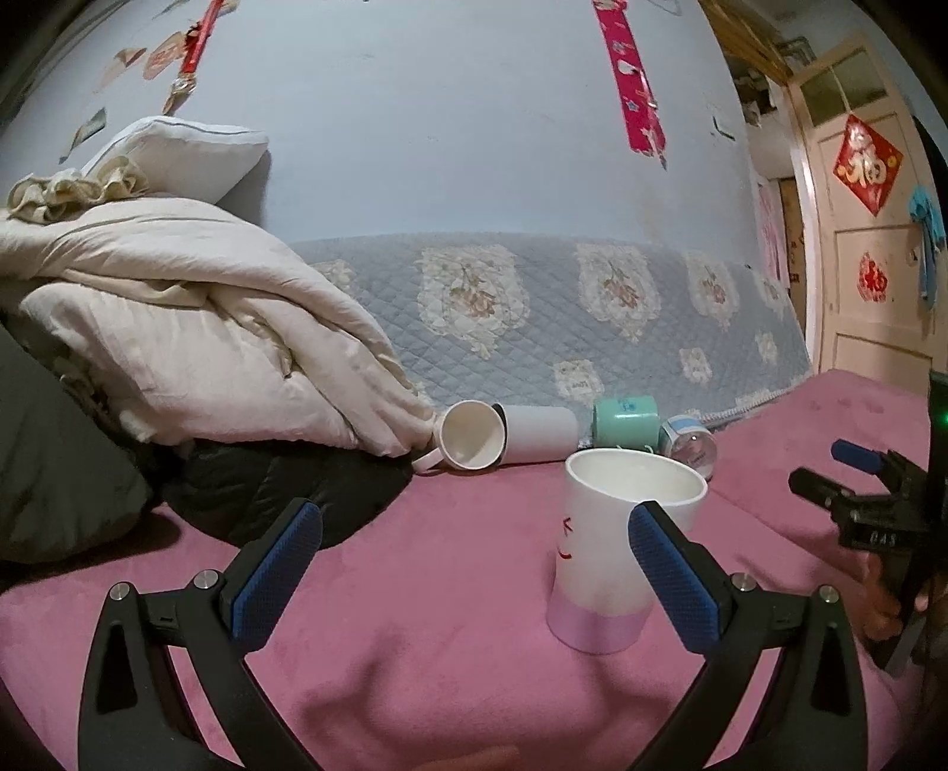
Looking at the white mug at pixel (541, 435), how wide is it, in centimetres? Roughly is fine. approx. 7 cm
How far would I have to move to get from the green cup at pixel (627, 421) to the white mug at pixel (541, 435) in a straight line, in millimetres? approx. 128 mm
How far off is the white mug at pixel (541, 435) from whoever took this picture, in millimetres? approx. 450 mm
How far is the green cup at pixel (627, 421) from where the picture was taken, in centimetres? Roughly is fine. approx. 47 cm
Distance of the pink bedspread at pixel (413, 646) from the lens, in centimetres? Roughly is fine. approx. 17 cm
